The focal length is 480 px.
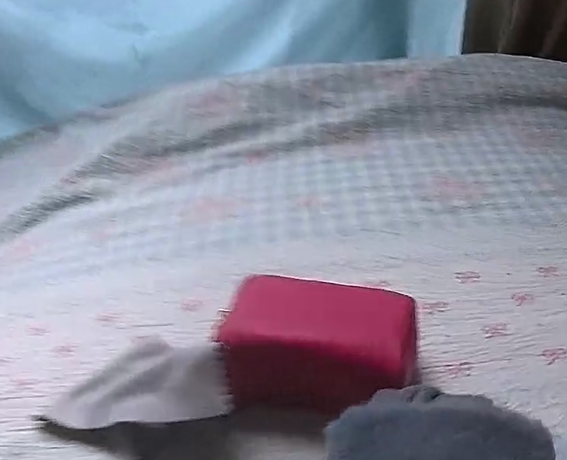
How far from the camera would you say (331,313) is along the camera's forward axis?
22.6cm

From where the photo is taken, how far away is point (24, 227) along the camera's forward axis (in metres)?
0.41

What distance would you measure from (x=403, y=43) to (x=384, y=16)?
67mm

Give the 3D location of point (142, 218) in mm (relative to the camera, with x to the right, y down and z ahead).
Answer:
(-118, -13, 386)

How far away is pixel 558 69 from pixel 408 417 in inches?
22.17

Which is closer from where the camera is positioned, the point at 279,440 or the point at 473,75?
the point at 279,440

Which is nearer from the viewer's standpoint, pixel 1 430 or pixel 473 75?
pixel 1 430

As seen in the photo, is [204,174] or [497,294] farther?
[204,174]

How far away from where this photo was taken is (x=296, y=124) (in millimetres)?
472

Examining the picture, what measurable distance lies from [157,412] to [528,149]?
1.322ft

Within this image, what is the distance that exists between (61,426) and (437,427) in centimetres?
20.3

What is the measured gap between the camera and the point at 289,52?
32.52 inches

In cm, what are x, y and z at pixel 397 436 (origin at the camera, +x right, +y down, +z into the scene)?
(3.8, 7.0, 14.7)

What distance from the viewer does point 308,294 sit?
23.8 centimetres

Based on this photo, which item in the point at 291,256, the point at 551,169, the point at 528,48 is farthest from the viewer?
the point at 528,48

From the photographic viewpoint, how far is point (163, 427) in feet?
0.73

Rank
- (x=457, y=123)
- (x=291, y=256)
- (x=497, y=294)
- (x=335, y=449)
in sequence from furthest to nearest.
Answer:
1. (x=457, y=123)
2. (x=291, y=256)
3. (x=497, y=294)
4. (x=335, y=449)

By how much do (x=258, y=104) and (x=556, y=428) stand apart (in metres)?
0.41

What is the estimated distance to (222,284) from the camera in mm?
305

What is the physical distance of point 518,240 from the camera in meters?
0.31

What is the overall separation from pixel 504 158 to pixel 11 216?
1.594ft

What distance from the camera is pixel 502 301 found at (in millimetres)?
265

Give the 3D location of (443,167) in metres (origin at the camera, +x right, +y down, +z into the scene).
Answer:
(0.138, -0.059, 0.400)
